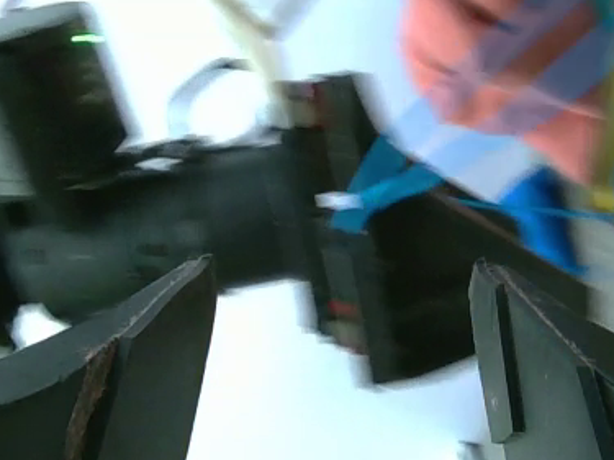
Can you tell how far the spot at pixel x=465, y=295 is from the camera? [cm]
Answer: Around 20.9 cm.
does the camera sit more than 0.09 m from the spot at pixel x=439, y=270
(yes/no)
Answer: Yes.
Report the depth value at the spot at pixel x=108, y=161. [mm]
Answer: Roughly 234 mm.
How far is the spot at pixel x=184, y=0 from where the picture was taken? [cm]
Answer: It's roughly 67.9 cm from the lens.
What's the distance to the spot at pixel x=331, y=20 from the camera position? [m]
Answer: The spot at pixel x=331, y=20 sits about 0.675 m away.
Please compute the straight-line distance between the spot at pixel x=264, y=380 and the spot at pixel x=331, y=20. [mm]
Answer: They're about 417 mm apart.
